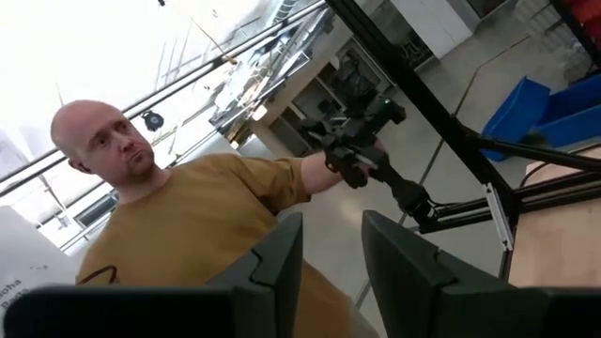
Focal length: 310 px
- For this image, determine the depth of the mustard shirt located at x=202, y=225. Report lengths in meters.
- 0.55 meters
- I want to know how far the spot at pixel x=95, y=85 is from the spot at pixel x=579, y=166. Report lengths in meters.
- 3.74 meters
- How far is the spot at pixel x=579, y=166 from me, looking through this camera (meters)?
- 0.58 meters
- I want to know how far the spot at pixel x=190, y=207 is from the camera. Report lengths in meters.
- 0.58 meters
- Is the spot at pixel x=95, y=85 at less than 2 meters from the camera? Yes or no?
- no
